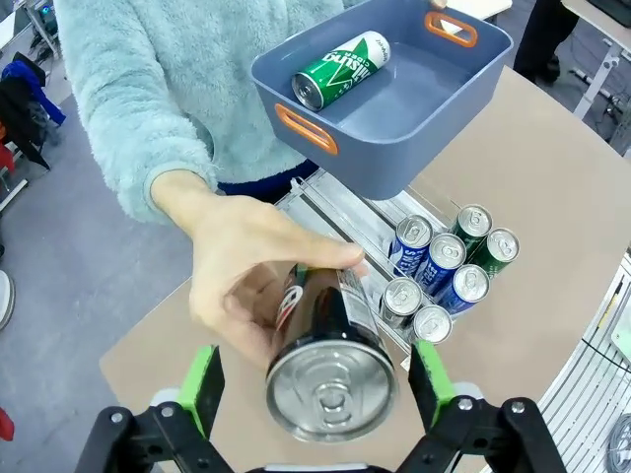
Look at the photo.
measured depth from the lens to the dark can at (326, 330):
5.8 inches
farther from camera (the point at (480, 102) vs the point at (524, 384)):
The point at (524, 384)
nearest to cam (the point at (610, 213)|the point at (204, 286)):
The point at (204, 286)
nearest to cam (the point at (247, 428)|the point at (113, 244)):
The point at (247, 428)
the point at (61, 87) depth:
94.4 inches
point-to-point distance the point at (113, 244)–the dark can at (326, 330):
74.2 inches
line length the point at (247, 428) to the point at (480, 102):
22.5 inches
